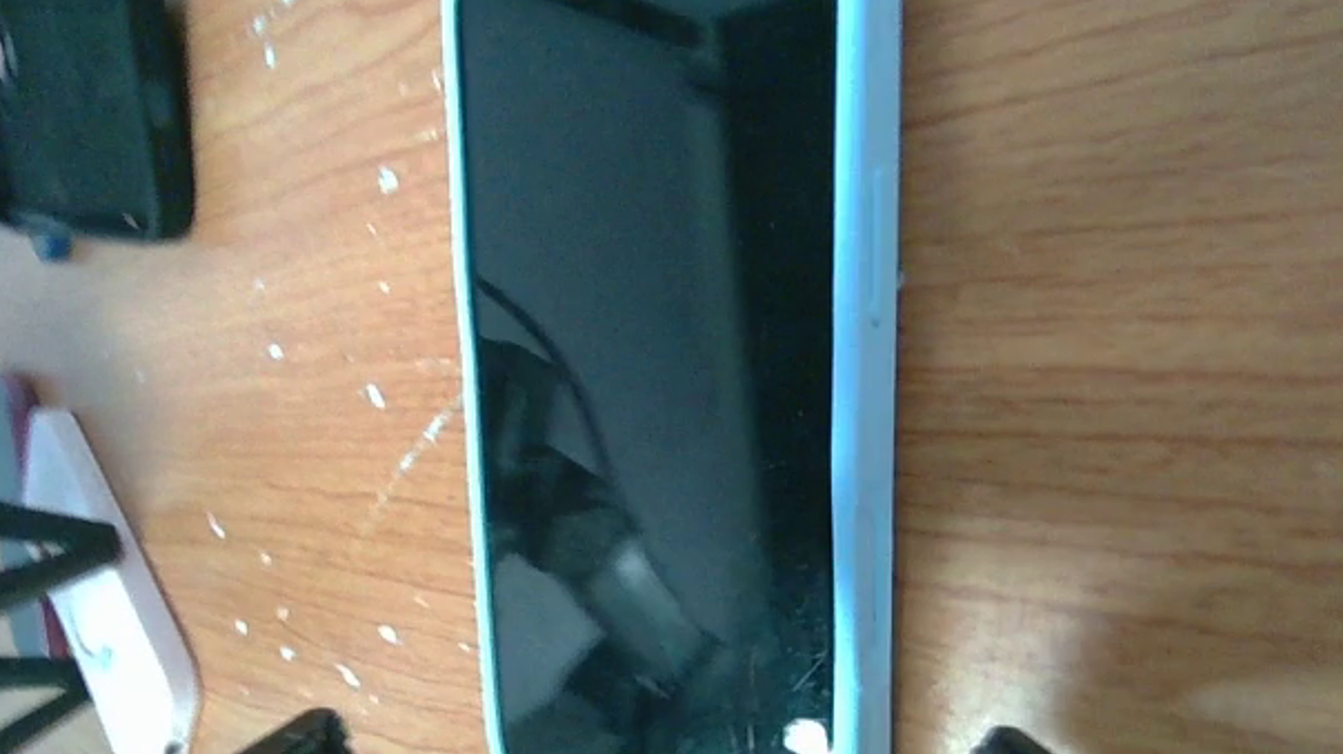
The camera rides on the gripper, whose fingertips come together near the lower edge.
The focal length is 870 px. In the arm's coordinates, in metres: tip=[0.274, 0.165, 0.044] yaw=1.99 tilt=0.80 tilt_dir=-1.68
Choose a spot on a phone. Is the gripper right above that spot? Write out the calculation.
Phone: at (677, 98)
Where the gripper would land: (783, 692)
Error right in the image ≈ -0.015 m
Error up in the image ≈ 0.077 m
Image right, in the arm's axes = (cos(yaw), sin(yaw)) = (cos(1.99), sin(1.99)) = (-0.407, 0.913)
Image up, in the arm's axes = (-sin(yaw), cos(yaw)) = (-0.913, -0.407)
Move = error right × image right + error up × image up = -0.015 × (-0.407, 0.913) + 0.077 × (-0.913, -0.407) = (-0.064, -0.045) m
Goal = tip + move = (0.274, 0.165) + (-0.064, -0.045) = (0.210, 0.120) m
Distance to move = √((-0.064)² + (-0.045)²) = 0.078 m
Lined up (within 0.02 m)? 0.078 ≥ 0.02, so no
